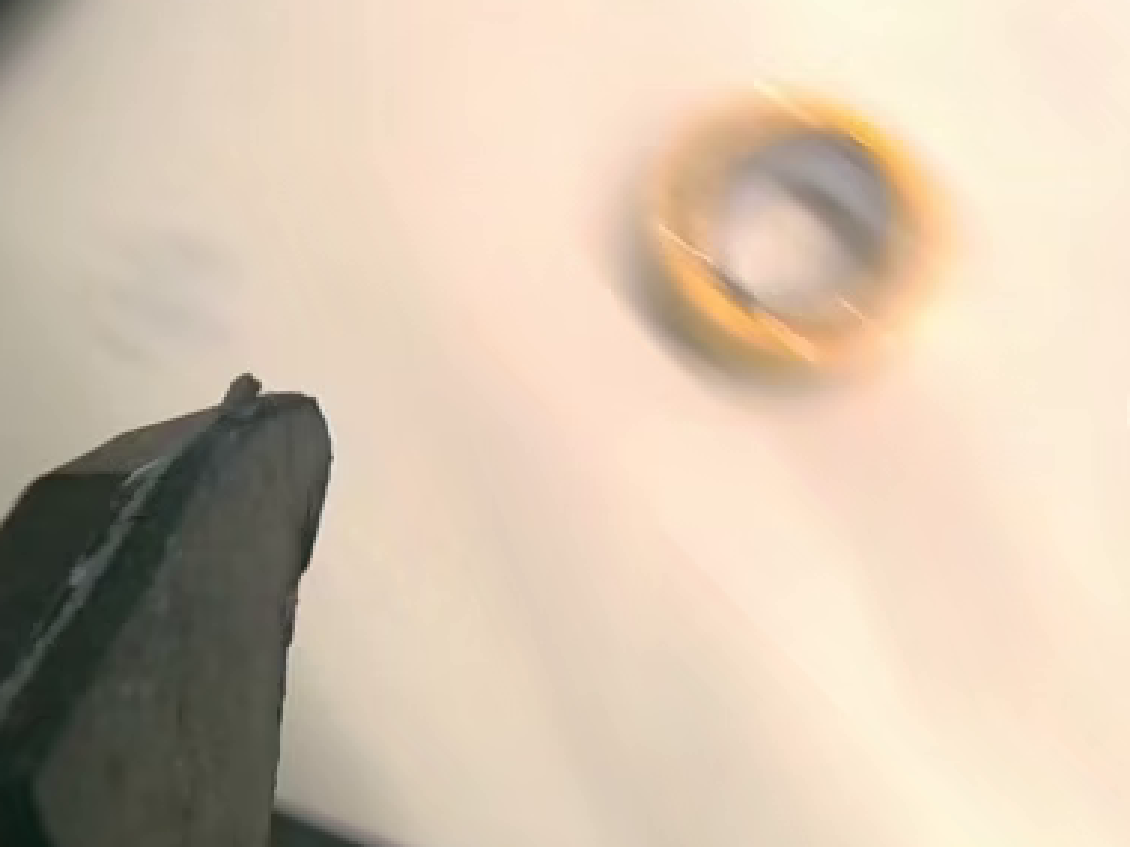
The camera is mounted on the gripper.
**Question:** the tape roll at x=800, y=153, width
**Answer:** Somewhere near 0.051 m.

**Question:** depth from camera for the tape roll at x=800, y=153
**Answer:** The camera is 0.216 m from the tape roll at x=800, y=153.

